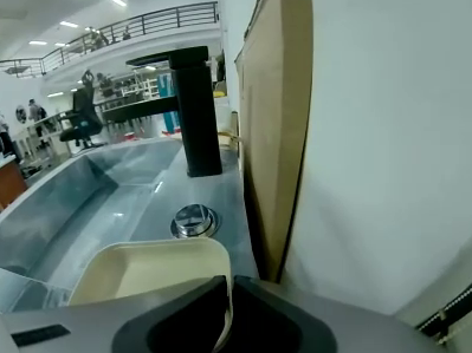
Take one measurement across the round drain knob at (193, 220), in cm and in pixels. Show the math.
Real size ≈ 4.8 cm
Edges: (171, 221), (218, 219)
Apparent size = √((218 - 171)² + (221 - 219)²) = 47 px
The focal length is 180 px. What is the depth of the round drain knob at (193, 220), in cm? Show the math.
Depth = focal length · real size / apparent size = 180 · 4.8 / 47 = 18.4 cm
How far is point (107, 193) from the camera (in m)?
0.484
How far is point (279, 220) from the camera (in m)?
0.145
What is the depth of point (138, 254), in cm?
13.7
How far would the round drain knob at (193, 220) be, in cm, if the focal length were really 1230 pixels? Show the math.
Depth = focal length · real size / apparent size = 1230 · 4.8 / 47 = 125.6 cm
